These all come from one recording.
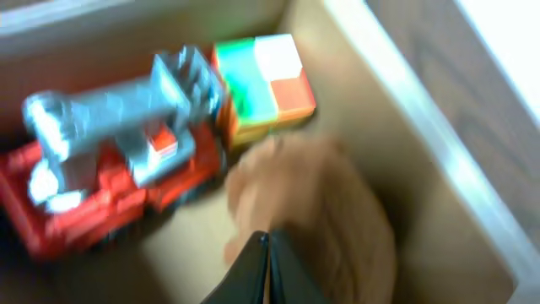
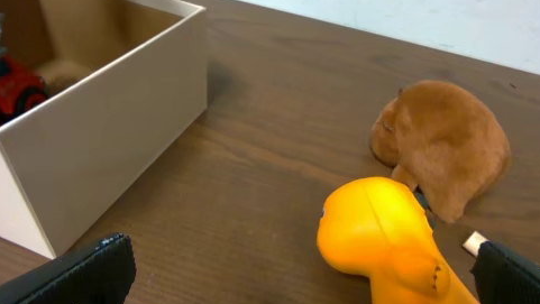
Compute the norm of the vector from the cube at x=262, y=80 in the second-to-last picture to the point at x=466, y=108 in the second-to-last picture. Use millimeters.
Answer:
About 241 millimeters.
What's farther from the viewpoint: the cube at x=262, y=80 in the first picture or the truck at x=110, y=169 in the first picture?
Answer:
The cube.
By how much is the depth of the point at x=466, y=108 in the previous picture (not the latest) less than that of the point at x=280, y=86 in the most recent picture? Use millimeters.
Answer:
127 millimeters.
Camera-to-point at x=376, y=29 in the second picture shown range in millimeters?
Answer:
About 547 millimeters.
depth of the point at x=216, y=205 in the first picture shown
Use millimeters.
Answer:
About 178 millimeters.
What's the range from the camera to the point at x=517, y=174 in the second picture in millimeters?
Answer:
About 335 millimeters.
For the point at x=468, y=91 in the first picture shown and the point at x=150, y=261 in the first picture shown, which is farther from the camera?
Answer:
The point at x=468, y=91 in the first picture shown.
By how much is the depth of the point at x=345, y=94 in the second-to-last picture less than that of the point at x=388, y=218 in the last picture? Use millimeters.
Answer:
48 millimeters.
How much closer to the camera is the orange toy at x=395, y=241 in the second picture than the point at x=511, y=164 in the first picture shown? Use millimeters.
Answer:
86 millimeters.
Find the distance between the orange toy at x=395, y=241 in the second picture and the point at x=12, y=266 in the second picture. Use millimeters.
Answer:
About 225 millimeters.
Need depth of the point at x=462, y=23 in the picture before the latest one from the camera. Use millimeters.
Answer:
About 318 millimeters.
